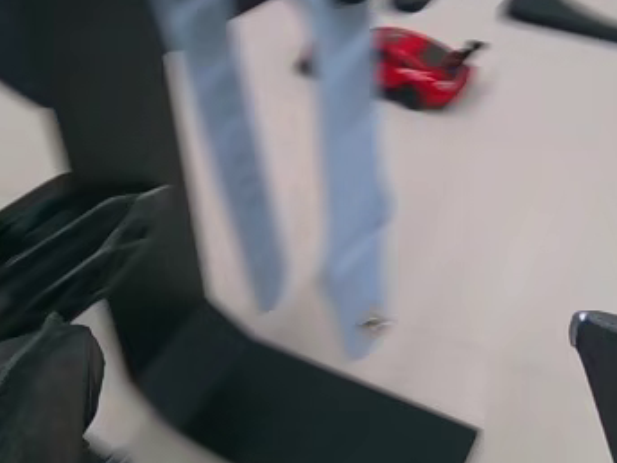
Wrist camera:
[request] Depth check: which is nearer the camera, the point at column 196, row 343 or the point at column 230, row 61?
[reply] the point at column 230, row 61
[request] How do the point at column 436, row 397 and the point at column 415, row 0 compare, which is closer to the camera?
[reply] the point at column 415, row 0
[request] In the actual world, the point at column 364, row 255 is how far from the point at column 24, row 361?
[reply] about 4.6 inches
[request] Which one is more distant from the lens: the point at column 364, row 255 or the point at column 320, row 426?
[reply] the point at column 320, row 426
